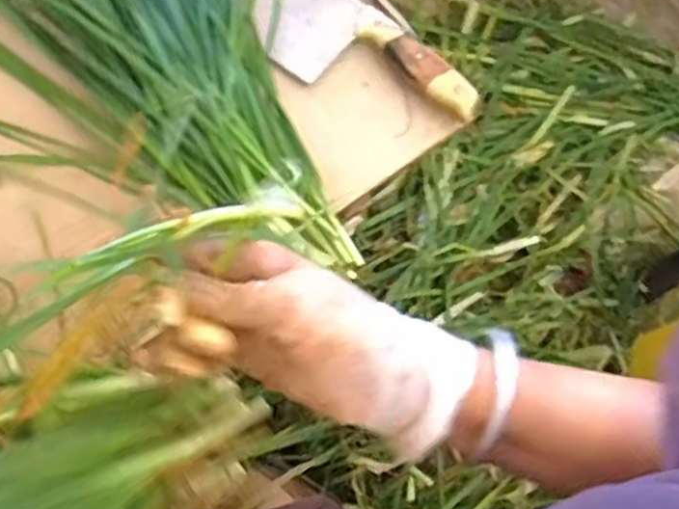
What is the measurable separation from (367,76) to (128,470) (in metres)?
0.422

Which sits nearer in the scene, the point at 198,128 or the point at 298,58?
the point at 198,128

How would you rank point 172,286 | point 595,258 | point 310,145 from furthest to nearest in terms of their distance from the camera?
point 595,258, point 310,145, point 172,286

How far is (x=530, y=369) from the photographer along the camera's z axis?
1.149ft

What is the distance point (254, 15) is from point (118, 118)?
0.152m

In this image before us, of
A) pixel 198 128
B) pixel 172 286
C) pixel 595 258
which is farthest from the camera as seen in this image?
pixel 595 258

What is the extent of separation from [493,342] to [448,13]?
66.1 centimetres

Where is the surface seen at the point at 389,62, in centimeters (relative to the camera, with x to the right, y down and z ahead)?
(4.2, -16.4, 65.8)

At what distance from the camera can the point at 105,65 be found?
0.612 metres

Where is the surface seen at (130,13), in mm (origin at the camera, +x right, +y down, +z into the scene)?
(-170, -196, 616)

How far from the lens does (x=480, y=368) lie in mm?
345

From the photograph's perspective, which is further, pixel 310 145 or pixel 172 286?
pixel 310 145

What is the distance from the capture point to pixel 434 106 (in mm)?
656

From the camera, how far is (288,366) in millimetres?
336

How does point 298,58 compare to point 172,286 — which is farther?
point 298,58

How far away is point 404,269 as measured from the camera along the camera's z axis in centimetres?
77.0

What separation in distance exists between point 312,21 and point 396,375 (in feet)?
1.371

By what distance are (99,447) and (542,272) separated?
0.605 m

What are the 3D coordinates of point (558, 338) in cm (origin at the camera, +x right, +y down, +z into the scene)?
(23.6, 9.1, 85.0)

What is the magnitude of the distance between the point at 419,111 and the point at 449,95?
30 mm

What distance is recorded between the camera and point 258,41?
65.8 centimetres

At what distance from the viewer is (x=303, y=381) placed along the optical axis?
0.340 metres

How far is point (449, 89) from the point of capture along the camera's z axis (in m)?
0.645
